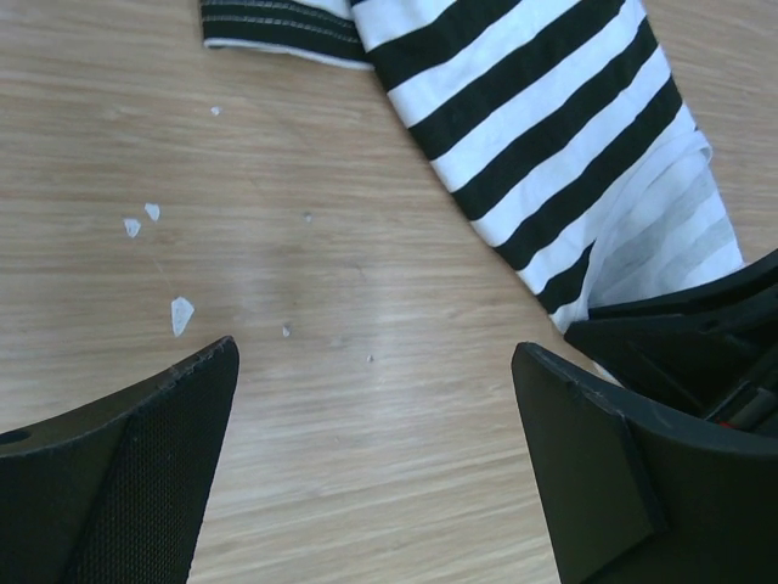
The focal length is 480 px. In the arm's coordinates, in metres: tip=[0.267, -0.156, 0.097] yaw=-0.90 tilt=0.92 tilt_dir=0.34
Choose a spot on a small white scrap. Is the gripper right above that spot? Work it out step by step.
Small white scrap: pixel (182, 309)
Where the gripper would land: (308, 328)
Gap right in the image ~ -0.055 m
Gap up in the image ~ 0.010 m
Image right, in the arm's axes = (cos(yaw), sin(yaw)) = (cos(-0.90), sin(-0.90)) = (0.622, -0.783)
Image up, in the arm's axes = (-sin(yaw), cos(yaw)) = (0.783, 0.622)
Move = gap right * image right + gap up * image up = -0.055 * (0.622, -0.783) + 0.010 * (0.783, 0.622) = (-0.026, 0.049) m
Target = tip + move = (0.267, -0.156) + (-0.026, 0.049) = (0.241, -0.107) m
Distance to move = sqrt((-0.026)**2 + 0.049**2) = 0.055 m
Lined up (within 0.02 m)? 0.055 >= 0.02, so no
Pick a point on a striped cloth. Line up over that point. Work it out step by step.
Striped cloth: pixel (543, 108)
Where the gripper would land: (308, 328)
Gap right in the image ~ 0.124 m
Gap up in the image ~ 0.116 m
Image right, in the arm's axes = (cos(yaw), sin(yaw)) = (cos(-0.90), sin(-0.90)) = (0.622, -0.783)
Image up, in the arm's axes = (-sin(yaw), cos(yaw)) = (0.783, 0.622)
Move = gap right * image right + gap up * image up = 0.124 * (0.622, -0.783) + 0.116 * (0.783, 0.622) = (0.168, -0.025) m
Target = tip + move = (0.267, -0.156) + (0.168, -0.025) = (0.435, -0.181) m
Distance to move = sqrt(0.168**2 + (-0.025)**2) = 0.170 m
Lined up to begin with (within 0.02 m)? 0.170 >= 0.02, so no
